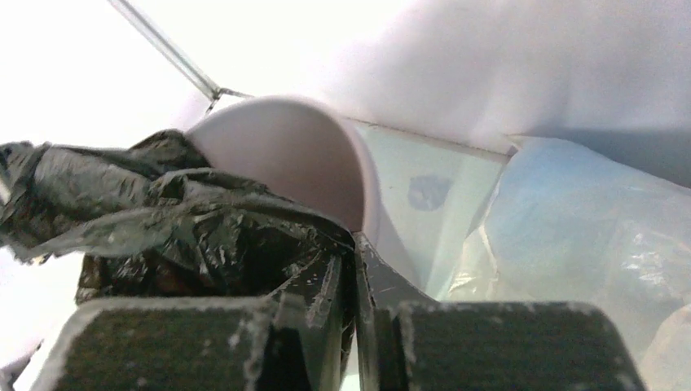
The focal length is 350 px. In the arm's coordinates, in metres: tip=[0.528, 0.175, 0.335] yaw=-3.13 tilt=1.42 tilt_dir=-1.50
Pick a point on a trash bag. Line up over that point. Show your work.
Trash bag: at (579, 238)
Going straight down, the gripper lands at: (452, 335)
Gap right in the image ~ 0.130 m
Gap up in the image ~ 0.052 m
Image right, in the arm's axes = (cos(yaw), sin(yaw)) = (cos(-3.13), sin(-3.13)) = (-1.000, -0.012)
Image up, in the arm's axes = (-sin(yaw), cos(yaw)) = (0.012, -1.000)
Move = gap right * image right + gap up * image up = 0.130 * (-1.000, -0.012) + 0.052 * (0.012, -1.000) = (-0.129, -0.054) m
Goal = tip + move = (0.528, 0.175) + (-0.129, -0.054) = (0.399, 0.121) m
Distance to move = sqrt((-0.129)**2 + (-0.054)**2) = 0.140 m
Lined up already (within 0.02 m)? 0.140 >= 0.02, so no
